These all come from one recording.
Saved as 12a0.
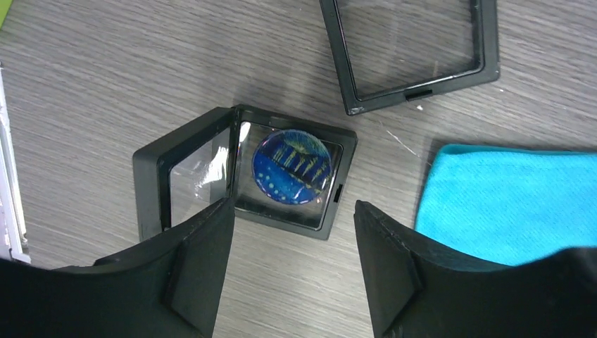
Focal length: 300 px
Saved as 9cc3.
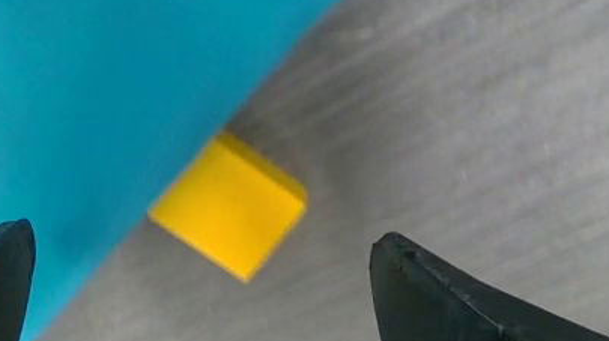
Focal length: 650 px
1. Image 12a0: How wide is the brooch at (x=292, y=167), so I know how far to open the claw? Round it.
Approx. 4 centimetres
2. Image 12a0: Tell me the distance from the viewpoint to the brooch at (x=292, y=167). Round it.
Approx. 16 centimetres
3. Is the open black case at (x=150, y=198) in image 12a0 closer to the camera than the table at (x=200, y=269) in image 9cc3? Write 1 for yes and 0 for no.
1
